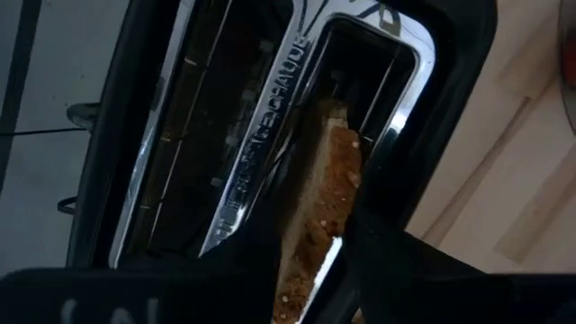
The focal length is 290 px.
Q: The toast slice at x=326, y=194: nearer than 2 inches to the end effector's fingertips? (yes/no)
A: Yes
